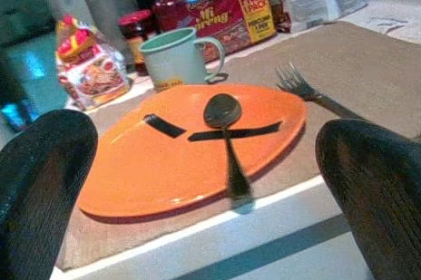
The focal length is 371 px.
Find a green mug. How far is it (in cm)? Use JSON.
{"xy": [176, 58], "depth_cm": 47.7}
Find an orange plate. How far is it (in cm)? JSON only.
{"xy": [192, 150], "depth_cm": 37.4}
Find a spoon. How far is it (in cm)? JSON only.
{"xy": [228, 140], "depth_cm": 35.4}
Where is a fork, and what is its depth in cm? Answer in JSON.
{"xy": [306, 90], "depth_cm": 40.4}
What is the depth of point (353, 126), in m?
0.087
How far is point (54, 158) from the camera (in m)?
0.075
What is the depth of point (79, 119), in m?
0.092
